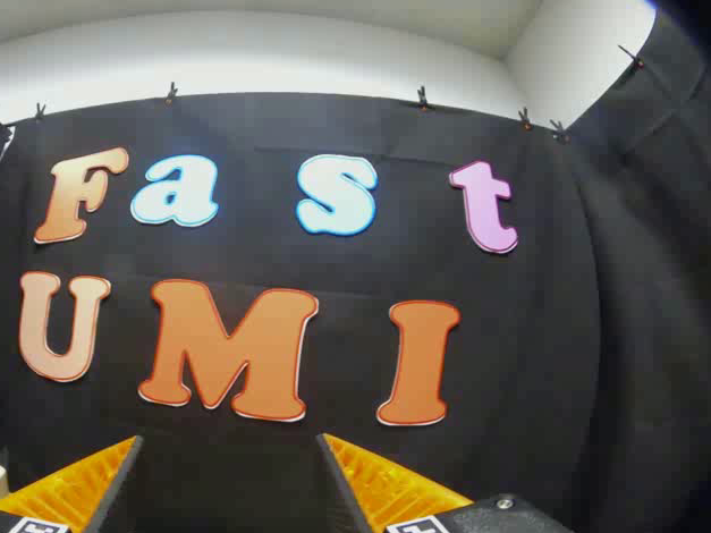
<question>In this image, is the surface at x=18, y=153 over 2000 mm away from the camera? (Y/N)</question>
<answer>N</answer>
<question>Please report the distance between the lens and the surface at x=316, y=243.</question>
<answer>approx. 79 cm</answer>
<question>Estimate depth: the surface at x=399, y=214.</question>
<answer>approx. 85 cm</answer>
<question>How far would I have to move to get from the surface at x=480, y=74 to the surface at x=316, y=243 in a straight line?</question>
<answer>approx. 123 cm</answer>
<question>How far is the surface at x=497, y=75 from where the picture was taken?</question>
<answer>approx. 136 cm</answer>
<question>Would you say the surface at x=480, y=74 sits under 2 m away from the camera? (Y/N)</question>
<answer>Y</answer>
